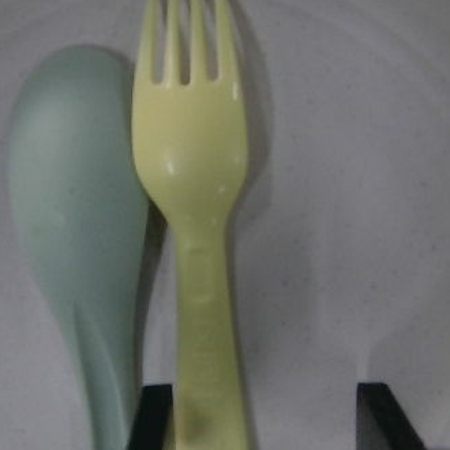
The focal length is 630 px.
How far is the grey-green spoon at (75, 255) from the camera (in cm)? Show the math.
Actual span ≈ 3.2 cm
Endpoints: (29, 265), (162, 237)
Span in the image = √((162 − 29)² + (265 − 237)²) = 136 px
Distance = focal length × actual span / span in the image = 630 × 3.2 / 136 = 14.8 cm
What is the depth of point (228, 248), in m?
0.156
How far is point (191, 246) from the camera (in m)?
0.148
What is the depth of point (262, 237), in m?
0.154
